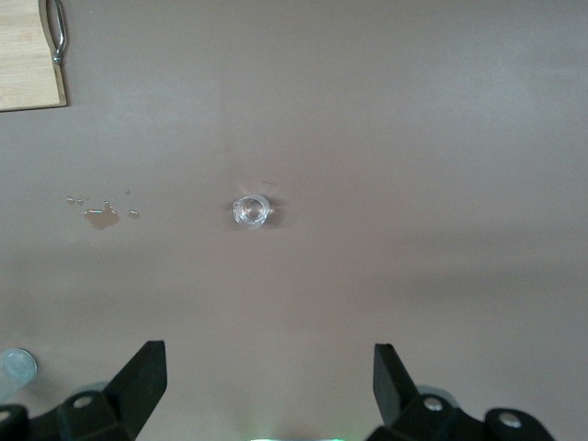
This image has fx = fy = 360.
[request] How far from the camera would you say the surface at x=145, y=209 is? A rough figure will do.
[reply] Its depth is about 59 cm.
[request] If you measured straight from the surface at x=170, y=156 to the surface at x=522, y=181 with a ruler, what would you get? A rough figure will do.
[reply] Roughly 56 cm.
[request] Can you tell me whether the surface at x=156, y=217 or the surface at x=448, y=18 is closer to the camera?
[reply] The surface at x=448, y=18 is closer.
